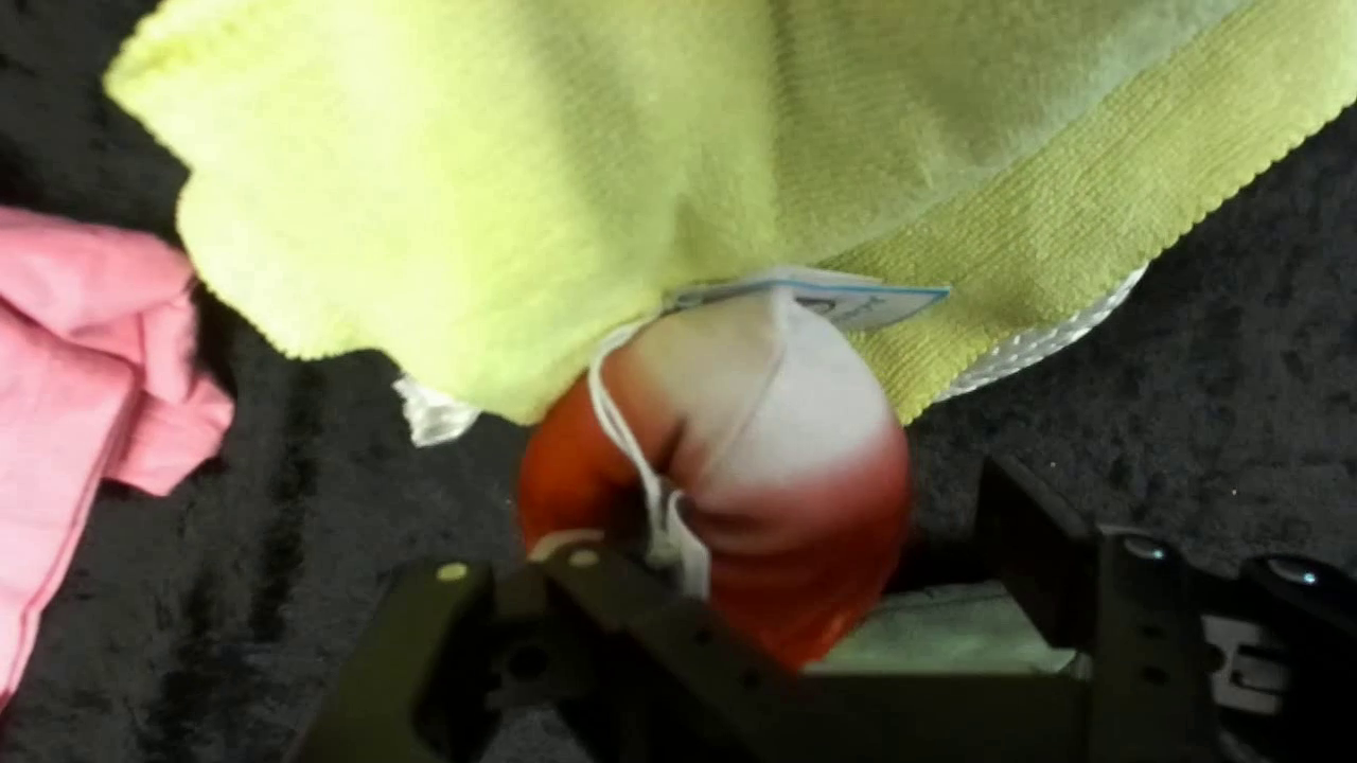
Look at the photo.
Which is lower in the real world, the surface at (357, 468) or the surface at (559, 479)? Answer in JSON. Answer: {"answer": "surface at (357, 468)"}
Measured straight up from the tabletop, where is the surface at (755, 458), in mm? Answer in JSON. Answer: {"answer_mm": 75}
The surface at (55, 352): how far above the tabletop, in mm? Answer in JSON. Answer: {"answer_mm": 27}
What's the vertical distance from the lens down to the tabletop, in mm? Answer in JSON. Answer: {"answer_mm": 188}
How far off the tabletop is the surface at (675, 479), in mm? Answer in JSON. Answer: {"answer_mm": 76}
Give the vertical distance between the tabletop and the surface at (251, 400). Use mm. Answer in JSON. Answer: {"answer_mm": 0}
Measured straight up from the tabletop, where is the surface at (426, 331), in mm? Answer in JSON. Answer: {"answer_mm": 75}
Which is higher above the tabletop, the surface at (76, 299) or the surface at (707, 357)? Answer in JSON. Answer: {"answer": "surface at (707, 357)"}
